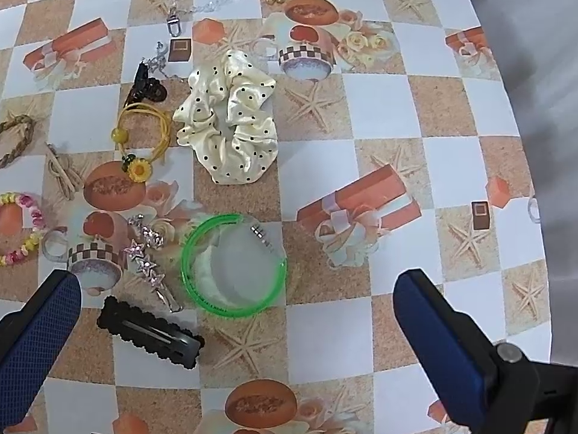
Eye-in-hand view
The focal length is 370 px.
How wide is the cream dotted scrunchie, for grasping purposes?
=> roughly 0.073 m
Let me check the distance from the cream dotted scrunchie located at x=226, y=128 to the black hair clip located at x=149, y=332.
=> roughly 0.165 m
